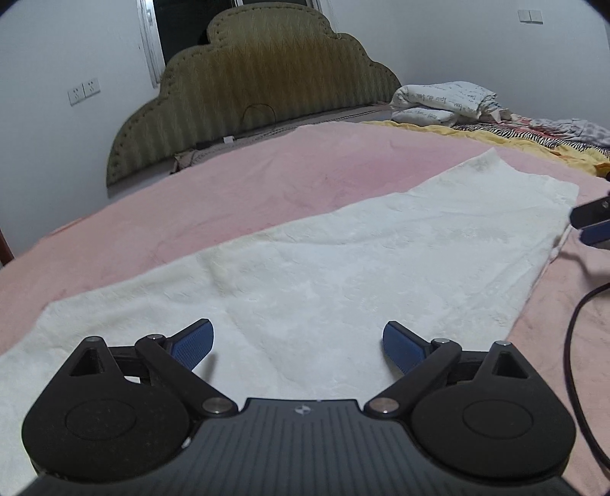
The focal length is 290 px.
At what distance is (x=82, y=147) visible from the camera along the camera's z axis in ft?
3.370

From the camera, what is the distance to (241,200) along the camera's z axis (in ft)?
1.277

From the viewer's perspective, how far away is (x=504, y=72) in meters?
1.113

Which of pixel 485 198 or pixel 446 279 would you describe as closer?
pixel 446 279

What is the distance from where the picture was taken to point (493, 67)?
3.812 ft

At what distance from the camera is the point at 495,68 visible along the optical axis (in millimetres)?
1159

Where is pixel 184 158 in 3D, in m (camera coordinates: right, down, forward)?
(-0.542, -0.465, 1.183)

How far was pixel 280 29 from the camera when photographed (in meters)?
1.242

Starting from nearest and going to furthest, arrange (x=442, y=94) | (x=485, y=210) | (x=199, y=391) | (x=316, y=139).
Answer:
(x=199, y=391) < (x=485, y=210) < (x=316, y=139) < (x=442, y=94)

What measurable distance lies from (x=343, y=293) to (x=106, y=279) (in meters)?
0.272

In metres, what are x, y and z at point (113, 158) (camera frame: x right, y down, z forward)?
(-0.926, -0.488, 1.109)

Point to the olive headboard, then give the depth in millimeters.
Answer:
(259,91), 1345 millimeters

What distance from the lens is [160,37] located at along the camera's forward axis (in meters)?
1.032

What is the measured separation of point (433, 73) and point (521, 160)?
70.32 inches

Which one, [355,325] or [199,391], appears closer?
[199,391]

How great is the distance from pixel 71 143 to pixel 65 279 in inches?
48.71

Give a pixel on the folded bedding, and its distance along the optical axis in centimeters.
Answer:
[442,99], 76.6 centimeters

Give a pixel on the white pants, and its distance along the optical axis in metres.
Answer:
[342,267], 0.203 metres

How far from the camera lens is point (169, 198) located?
467 mm

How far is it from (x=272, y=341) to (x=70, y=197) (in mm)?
1533
